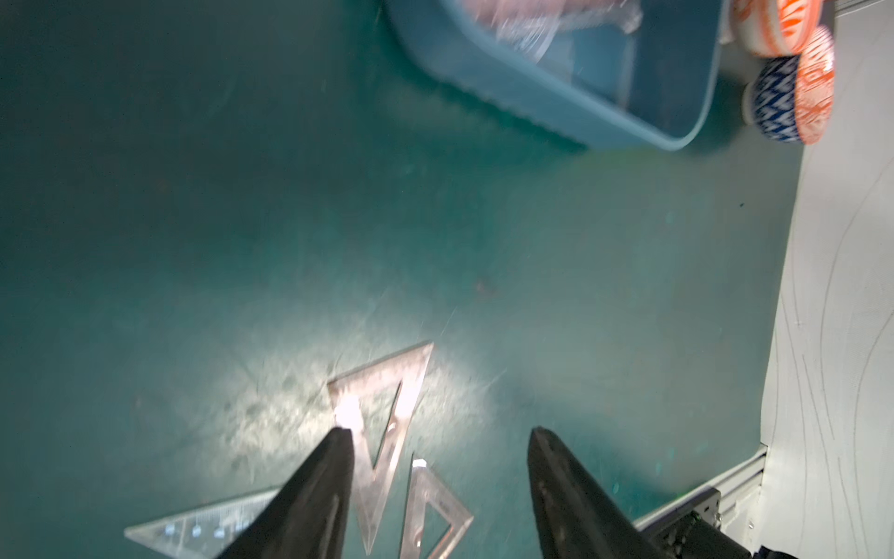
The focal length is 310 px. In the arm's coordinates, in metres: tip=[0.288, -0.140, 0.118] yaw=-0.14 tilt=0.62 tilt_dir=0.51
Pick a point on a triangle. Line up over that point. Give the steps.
Triangle: at (430, 492)
Spot straight below the gripper: (356, 344)
Gap right in the picture ≈ 0.049 m
Gap up in the picture ≈ -0.112 m
Picture right, in the arm's axes = (cos(yaw), sin(yaw)) = (cos(-0.14), sin(-0.14)) = (0.990, -0.140)
Picture up, in the arm's axes = (-sin(yaw), cos(yaw)) = (0.140, 0.990)
Move = gap right * picture right + gap up * picture up = 0.049 * (0.990, -0.140) + (-0.112) * (0.140, 0.990) = (0.033, -0.118) m
Target = tip + move = (0.288, -0.140) + (0.033, -0.118) = (0.321, -0.258) m
Distance to move = sqrt(0.033^2 + (-0.118)^2) = 0.123 m
Lined up before the move (within 0.02 m)? 0.123 >= 0.02, so no
